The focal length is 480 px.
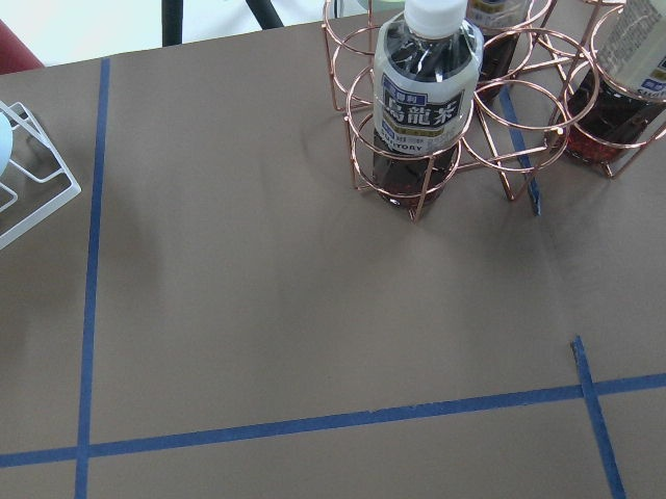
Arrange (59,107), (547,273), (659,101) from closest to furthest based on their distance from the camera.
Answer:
(659,101) < (547,273) < (59,107)

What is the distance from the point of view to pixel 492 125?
0.45 m

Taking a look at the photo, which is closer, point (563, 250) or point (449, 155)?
point (449, 155)

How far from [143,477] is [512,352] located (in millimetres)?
306

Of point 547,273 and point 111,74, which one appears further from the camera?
point 111,74

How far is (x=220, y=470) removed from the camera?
0.38 metres

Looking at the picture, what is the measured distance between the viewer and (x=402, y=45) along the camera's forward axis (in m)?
0.26

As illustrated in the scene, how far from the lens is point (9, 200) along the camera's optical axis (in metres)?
0.47

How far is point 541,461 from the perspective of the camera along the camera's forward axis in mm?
354

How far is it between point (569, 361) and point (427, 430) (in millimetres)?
123

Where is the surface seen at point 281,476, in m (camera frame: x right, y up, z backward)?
(-0.040, -0.171, -0.369)

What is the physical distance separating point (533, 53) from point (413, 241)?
0.23 metres

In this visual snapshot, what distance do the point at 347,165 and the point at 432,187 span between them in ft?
0.34

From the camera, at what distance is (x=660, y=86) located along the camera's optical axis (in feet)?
1.04

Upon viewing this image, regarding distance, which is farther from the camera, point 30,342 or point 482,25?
point 30,342

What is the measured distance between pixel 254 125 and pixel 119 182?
5.58 inches

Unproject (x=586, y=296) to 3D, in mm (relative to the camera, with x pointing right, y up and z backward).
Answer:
(204, -36, -390)

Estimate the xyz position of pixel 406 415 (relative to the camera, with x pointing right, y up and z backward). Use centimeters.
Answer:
(5.6, -12.6, -37.4)

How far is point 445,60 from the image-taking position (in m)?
0.26

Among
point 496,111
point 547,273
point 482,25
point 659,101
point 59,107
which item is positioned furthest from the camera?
point 59,107

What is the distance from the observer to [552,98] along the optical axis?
1.283 feet

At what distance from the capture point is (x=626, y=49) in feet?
1.01

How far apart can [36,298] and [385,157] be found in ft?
1.10
